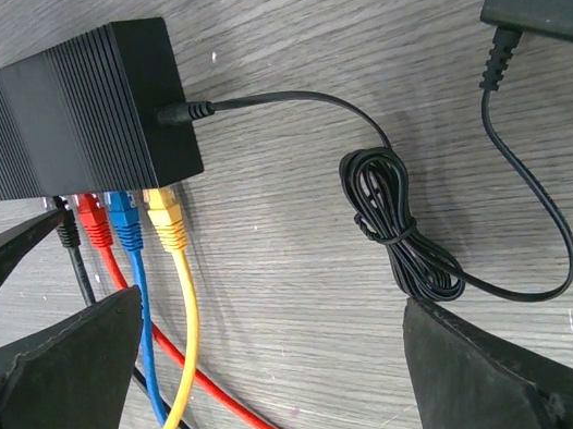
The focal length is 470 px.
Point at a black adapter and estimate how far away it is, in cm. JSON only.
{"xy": [71, 136], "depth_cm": 21.4}
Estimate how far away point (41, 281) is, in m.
0.344
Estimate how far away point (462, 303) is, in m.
0.173
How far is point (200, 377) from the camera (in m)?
0.272
